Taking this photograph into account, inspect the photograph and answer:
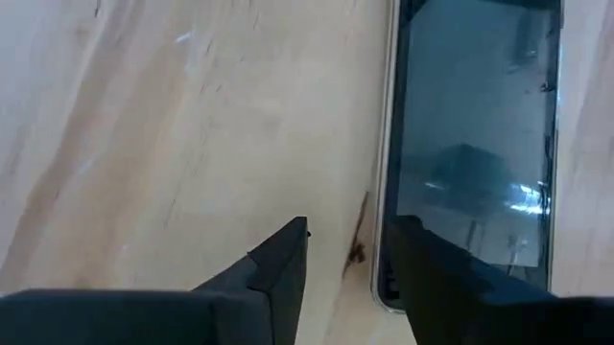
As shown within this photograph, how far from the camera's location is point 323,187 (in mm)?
150

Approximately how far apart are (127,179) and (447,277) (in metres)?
0.141

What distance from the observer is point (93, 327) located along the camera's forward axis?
0.040m

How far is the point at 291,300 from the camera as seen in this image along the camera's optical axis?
8.3cm

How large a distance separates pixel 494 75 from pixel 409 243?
0.111m

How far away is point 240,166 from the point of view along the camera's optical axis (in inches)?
5.79

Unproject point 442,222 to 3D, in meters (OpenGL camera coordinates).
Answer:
(0.058, -0.021, -0.136)

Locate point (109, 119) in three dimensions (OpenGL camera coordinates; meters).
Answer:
(-0.093, 0.026, -0.143)

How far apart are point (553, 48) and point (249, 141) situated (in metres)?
0.153

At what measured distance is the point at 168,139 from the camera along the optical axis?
145mm

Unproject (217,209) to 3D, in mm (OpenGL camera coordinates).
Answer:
(-43, -16, -146)

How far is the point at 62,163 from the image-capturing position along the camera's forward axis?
14.2 centimetres

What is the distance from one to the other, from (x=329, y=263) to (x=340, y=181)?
1.51 inches

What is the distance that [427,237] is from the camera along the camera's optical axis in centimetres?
8.1

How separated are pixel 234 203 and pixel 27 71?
0.112 m

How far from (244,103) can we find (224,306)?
11.5 centimetres

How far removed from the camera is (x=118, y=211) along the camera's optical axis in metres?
0.143

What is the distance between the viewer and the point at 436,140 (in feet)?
0.452
